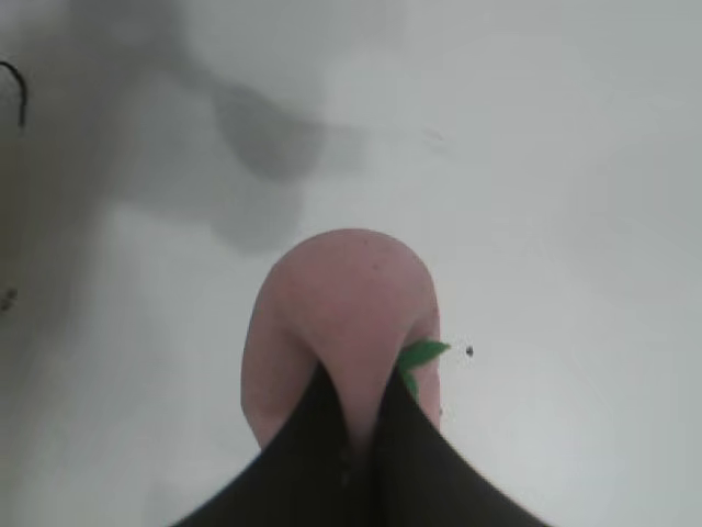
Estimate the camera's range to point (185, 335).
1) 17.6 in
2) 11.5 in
2
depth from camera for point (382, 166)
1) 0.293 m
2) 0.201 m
1
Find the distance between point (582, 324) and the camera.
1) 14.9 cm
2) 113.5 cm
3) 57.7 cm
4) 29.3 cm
4
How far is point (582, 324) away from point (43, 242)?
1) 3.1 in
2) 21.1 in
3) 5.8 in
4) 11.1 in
4
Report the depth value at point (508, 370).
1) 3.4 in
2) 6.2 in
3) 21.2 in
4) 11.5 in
4
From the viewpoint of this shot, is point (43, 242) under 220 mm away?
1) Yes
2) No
2
